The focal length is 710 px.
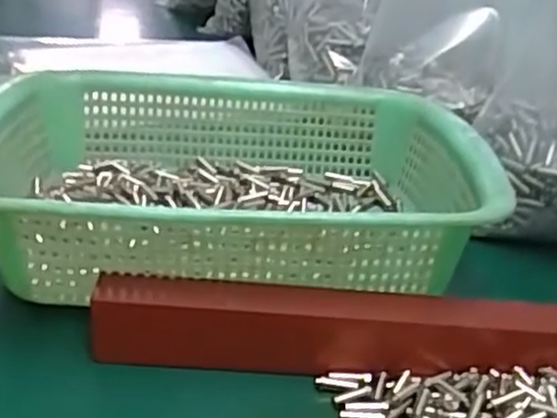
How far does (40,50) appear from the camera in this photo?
2.259ft

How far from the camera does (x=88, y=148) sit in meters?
0.53

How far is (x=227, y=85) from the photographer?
1.750 ft

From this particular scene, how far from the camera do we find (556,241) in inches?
19.85

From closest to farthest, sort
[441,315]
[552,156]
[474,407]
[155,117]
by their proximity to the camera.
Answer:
[474,407]
[441,315]
[552,156]
[155,117]

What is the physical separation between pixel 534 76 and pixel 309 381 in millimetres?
301

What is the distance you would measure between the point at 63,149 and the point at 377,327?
0.910 feet

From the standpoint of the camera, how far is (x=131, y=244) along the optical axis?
0.35 metres

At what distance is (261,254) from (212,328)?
4.5cm

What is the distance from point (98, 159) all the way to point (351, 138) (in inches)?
7.30

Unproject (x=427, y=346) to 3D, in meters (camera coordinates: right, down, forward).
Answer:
(0.076, 0.070, 0.353)

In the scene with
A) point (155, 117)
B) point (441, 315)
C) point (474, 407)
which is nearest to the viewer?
point (474, 407)

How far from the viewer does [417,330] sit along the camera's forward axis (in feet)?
1.15

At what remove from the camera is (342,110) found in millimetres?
539

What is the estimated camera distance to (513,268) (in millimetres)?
519

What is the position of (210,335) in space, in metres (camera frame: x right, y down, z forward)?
(-0.033, 0.062, 0.347)

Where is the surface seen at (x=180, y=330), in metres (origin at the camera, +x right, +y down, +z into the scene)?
(-0.047, 0.060, 0.345)

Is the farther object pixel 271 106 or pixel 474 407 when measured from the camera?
pixel 271 106

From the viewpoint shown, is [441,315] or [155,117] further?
[155,117]

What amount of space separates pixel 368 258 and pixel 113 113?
0.25 metres

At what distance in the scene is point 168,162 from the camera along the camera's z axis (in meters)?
0.55

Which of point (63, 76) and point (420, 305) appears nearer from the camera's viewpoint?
point (420, 305)

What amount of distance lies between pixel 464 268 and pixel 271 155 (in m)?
0.17
